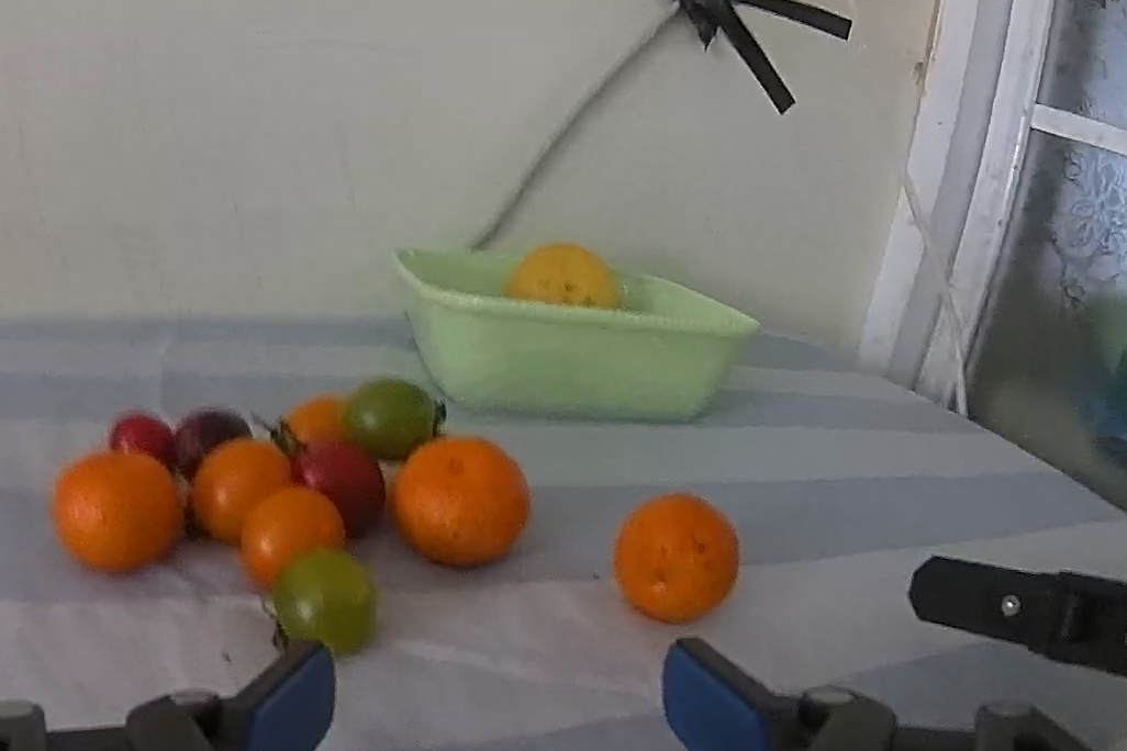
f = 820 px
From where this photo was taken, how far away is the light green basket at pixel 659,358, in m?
Its depth is about 0.376 m.

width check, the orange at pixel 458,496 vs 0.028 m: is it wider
Yes

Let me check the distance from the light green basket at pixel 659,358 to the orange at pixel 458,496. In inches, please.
It's about 6.8 in.

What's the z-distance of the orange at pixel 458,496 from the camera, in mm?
Depth: 237 mm.

